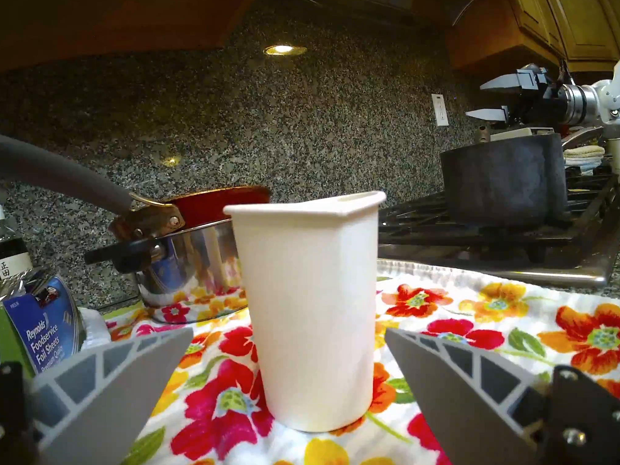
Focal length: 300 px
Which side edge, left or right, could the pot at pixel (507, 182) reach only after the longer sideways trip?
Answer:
left
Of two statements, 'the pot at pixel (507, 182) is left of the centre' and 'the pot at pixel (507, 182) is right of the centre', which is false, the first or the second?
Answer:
the first
